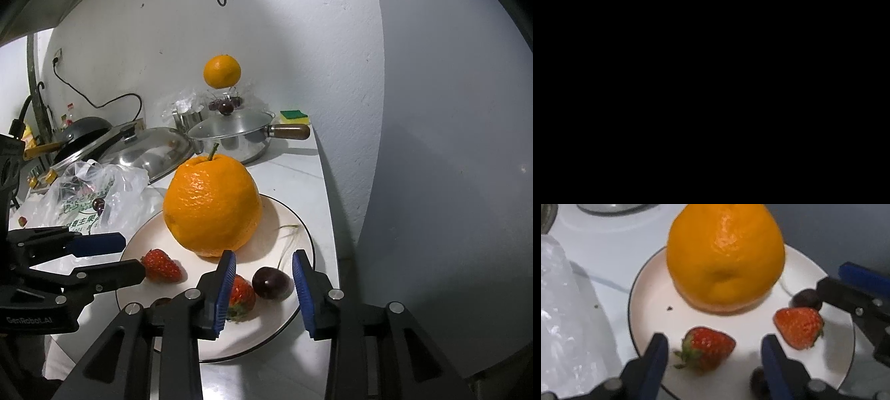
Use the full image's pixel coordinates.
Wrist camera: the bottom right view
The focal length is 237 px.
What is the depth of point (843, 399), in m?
0.067
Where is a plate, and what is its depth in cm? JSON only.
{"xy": [652, 302], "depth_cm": 19.2}
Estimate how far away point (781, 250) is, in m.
0.168
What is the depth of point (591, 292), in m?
0.206
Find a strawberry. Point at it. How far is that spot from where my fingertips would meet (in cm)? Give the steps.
Where the fingertips would meet: at (712, 343), depth ≈ 13.1 cm
Strawberry: at (708, 346), depth ≈ 14.6 cm
Ahead = object depth − fingertip depth = 14.6 − 13.1 = 1.5 cm
Right of the fingertips ≈ -0.2 cm
Down from the fingertips ≈ 0.7 cm
Total distance = √(ahead² + right² + down²) = √(1.5² + (-0.2)² + 0.7²) = 1.7 cm
